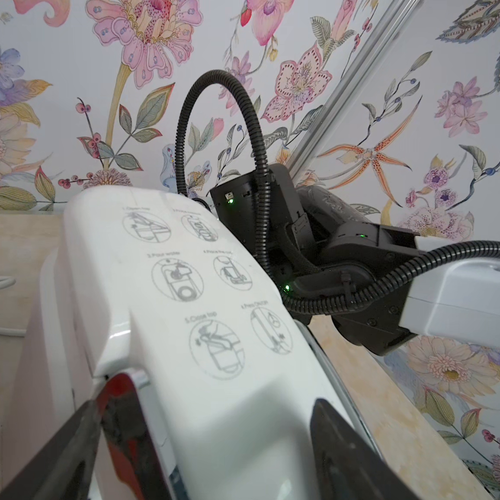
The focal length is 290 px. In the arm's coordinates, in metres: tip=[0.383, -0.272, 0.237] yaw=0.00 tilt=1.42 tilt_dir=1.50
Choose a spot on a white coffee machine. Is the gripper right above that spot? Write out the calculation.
White coffee machine: at (182, 314)
Spot straight below the gripper: (207, 417)
Error right in the image ≈ -0.015 m
Error up in the image ≈ 0.028 m
Image right, in the arm's axes = (cos(yaw), sin(yaw)) = (cos(0.00), sin(0.00)) = (1.000, 0.000)
Image up, in the arm's axes = (-sin(yaw), cos(yaw)) = (0.000, 1.000)
Move = error right × image right + error up × image up = -0.015 × (1.000, 0.000) + 0.028 × (0.000, 1.000) = (-0.015, 0.028) m
New position = tip + move = (0.383, -0.272) + (-0.015, 0.028) = (0.368, -0.244) m
Distance to move = √((-0.015)² + 0.028²) = 0.032 m
Lined up (within 0.02 m)? 0.032 ≥ 0.02, so no
